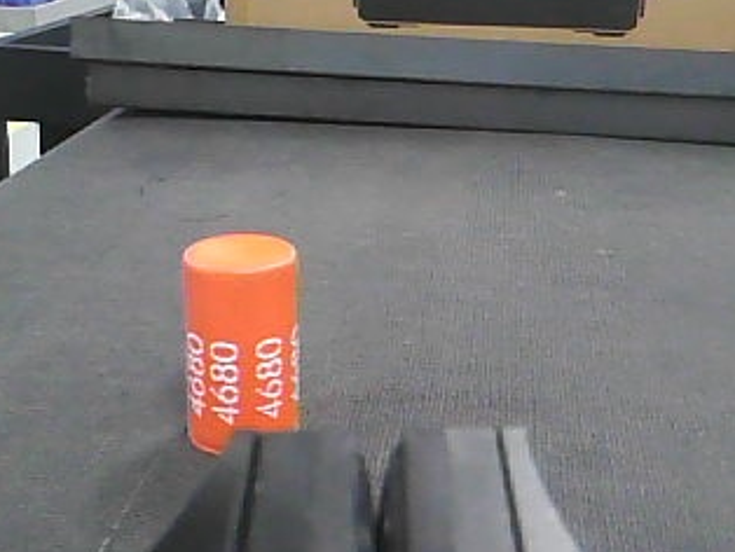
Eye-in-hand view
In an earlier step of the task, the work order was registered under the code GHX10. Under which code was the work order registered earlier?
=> GHX10
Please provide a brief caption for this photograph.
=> Orange cylinder before a robotic gripper
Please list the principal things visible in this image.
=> The image shows an orange cylinder, two dark gripper fingers, a dark grey textured surface with a raised edge, and part of a brown panel with a black element in the background.
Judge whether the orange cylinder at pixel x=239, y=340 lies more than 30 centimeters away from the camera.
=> yes
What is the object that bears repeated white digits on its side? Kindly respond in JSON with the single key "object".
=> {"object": "cylinder"}
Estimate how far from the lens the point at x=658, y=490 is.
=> 43.6 centimeters
